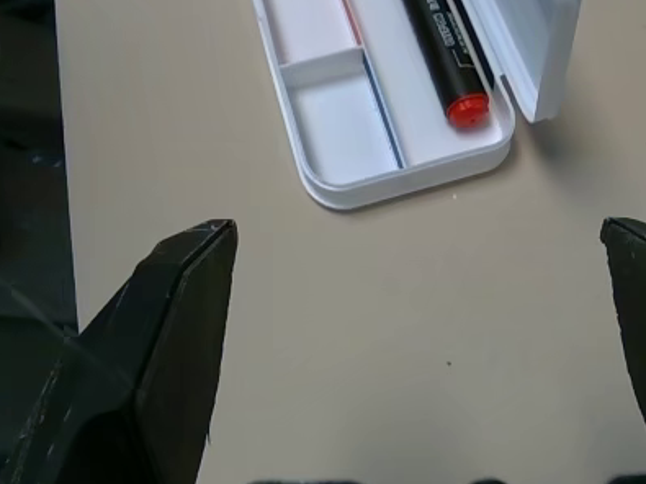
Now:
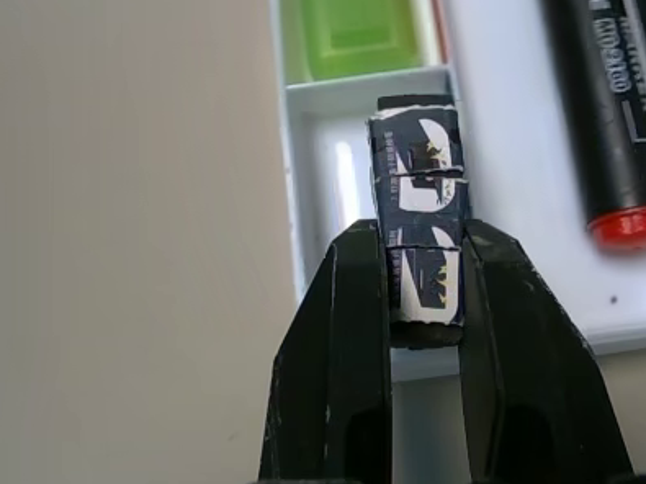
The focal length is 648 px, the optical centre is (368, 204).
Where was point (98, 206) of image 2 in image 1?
[178, 146]
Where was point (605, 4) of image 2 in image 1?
[437, 6]
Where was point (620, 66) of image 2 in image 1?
[448, 34]
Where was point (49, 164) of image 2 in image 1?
[145, 129]
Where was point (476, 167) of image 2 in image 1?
[385, 97]
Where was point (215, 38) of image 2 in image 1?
[231, 54]
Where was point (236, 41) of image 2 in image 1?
[243, 54]
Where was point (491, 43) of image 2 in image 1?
[384, 37]
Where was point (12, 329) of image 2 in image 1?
[137, 215]
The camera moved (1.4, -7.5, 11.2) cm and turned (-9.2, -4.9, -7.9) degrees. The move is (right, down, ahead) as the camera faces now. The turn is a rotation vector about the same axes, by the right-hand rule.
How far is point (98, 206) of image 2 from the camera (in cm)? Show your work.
Match in image 1: (178, 146)
Lens distortion: small
Without the rotation = (178, 146) rotated by (9.2, 4.9, 7.9) degrees = (249, 19)
Parallax in y = 19 − 206 = -187 px
Pixels from centre = 19 − 204 = -185 px
Depth = (focal length × move down − pixels from centre × move ahead) / parallax = (648 × (-7.5) − (-185) × 11.2) / (-187) = (-4860 − (-2072)) / (-187) = -2788 / (-187) = 14.9 cm
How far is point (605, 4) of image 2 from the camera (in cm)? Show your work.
Match in image 1: (437, 6)
Lens distortion: small
Without the rotation = (437, 6) rotated by (9.2, 4.9, 7.9) degrees = (536, -102)
Parallax in y = -102 − 4 = -106 px
Pixels from centre = -102 − 204 = -306 px
Depth = (focal length × move down − pixels from centre × move ahead) / parallax = (648 × (-7.5) − (-306) × 11.2) / (-106) = (-4860 − (-3427.2)) / (-106) = -1432.8 / (-106) = 13.5 cm
